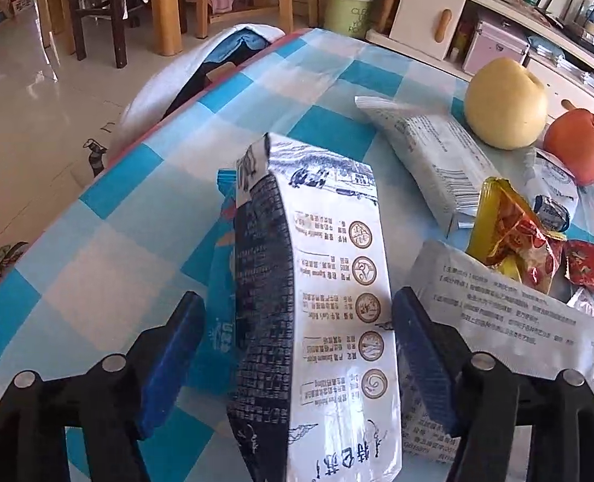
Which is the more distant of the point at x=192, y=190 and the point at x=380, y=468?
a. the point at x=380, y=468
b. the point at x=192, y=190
b.
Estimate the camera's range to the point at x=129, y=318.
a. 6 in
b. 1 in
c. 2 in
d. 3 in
a.
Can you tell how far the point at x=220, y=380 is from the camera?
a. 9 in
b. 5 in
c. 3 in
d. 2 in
b.
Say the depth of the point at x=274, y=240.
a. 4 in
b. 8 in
a.
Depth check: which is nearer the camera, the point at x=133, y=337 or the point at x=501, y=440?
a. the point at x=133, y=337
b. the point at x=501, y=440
b.
